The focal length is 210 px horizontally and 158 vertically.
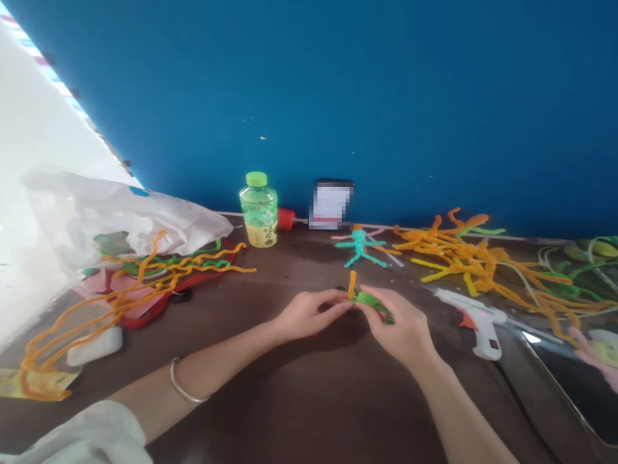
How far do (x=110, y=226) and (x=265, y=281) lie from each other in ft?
0.942

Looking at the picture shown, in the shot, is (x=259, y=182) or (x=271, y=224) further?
(x=271, y=224)

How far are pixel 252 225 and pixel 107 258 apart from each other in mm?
251

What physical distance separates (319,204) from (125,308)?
0.435 m

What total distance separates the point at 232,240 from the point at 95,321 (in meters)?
0.264

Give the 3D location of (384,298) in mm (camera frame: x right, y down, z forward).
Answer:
(93, 109, 261)

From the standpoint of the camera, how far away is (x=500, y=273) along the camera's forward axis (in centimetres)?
47.8

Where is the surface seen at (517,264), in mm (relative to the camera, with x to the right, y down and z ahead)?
(434, 91, 464)

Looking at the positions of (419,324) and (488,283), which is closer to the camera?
(419,324)

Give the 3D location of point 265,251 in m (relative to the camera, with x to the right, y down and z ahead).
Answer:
(-0.094, 0.055, 0.434)

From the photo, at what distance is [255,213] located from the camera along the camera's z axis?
336 millimetres

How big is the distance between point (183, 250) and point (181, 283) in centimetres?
8.2

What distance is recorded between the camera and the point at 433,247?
16.73 inches

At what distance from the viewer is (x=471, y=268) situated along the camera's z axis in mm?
429

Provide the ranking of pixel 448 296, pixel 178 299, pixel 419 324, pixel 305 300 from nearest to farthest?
pixel 419 324 < pixel 305 300 < pixel 178 299 < pixel 448 296

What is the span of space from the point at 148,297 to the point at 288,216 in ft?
1.054

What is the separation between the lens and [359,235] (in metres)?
0.471

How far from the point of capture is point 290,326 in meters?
0.260

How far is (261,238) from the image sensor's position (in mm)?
403

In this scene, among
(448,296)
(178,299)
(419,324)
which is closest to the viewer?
(419,324)

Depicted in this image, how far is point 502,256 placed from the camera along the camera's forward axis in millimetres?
492

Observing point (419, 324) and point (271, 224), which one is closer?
point (419, 324)

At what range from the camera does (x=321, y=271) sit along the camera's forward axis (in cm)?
41.4
